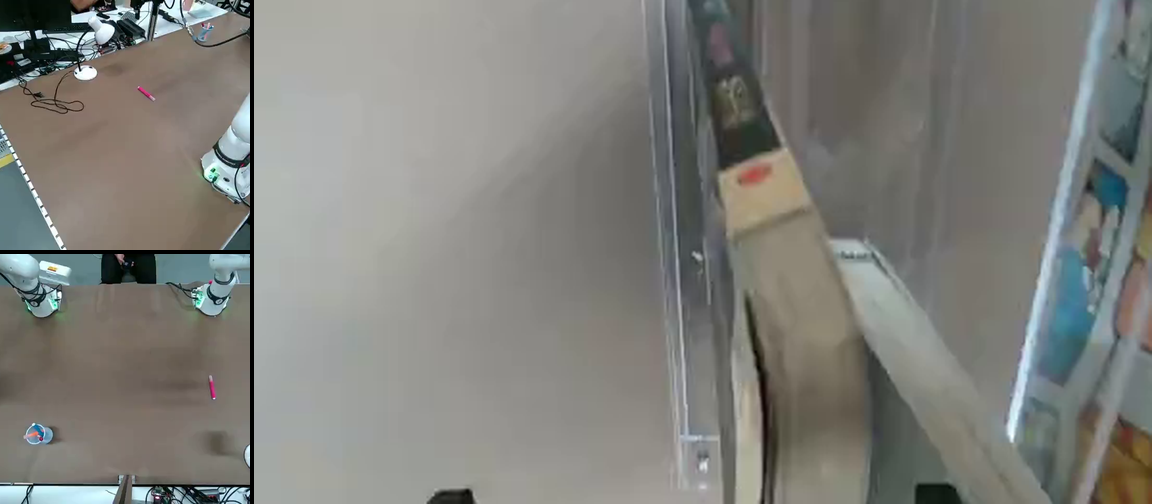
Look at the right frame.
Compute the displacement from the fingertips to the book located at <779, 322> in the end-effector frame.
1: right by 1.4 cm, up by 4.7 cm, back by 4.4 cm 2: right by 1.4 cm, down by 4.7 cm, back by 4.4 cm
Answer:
1
